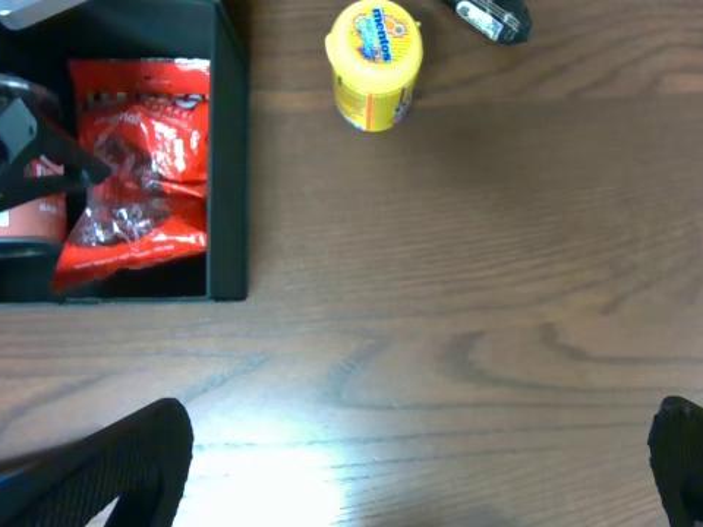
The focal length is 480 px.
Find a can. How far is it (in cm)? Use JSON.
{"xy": [374, 38], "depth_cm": 27.8}
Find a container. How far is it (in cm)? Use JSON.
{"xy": [110, 28], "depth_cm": 29.0}
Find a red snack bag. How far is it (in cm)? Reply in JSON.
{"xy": [139, 229], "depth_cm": 28.7}
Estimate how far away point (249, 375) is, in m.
0.342
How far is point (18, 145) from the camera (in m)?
0.205
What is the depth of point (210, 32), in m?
0.295
